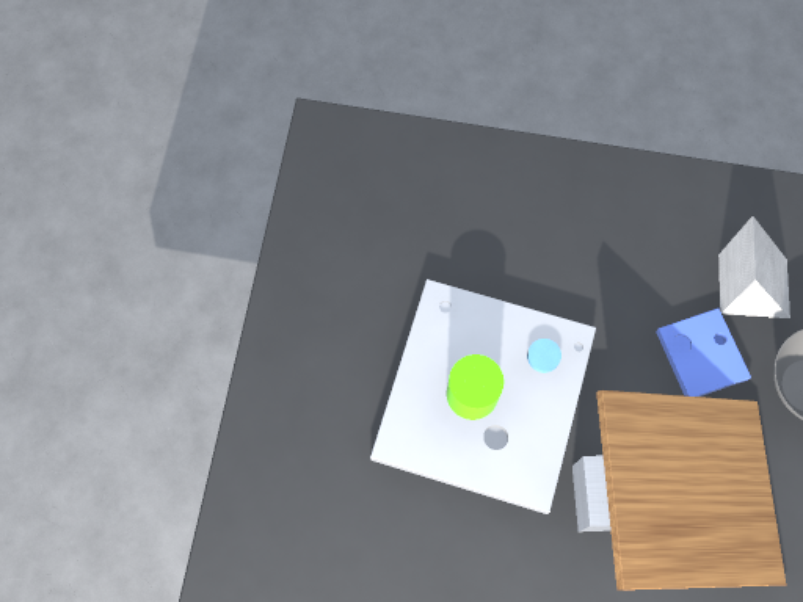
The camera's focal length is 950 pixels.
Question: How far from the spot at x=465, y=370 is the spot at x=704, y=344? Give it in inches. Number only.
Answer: 9.3

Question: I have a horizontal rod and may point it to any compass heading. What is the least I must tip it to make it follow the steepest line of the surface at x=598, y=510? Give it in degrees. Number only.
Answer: 1

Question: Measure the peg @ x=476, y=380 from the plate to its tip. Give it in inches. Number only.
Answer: 2.0

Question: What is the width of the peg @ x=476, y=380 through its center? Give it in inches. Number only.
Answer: 1.9

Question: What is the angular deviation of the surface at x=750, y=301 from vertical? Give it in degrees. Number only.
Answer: 0

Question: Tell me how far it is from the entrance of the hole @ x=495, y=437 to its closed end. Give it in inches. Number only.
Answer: 0.4

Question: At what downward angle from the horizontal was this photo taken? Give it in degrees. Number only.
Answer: 72

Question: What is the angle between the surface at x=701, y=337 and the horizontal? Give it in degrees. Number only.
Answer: 0

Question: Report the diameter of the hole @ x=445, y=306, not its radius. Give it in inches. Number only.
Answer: 0.5

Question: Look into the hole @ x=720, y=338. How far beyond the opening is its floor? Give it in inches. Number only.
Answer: 0.4

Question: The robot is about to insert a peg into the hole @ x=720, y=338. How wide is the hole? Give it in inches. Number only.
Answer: 0.5

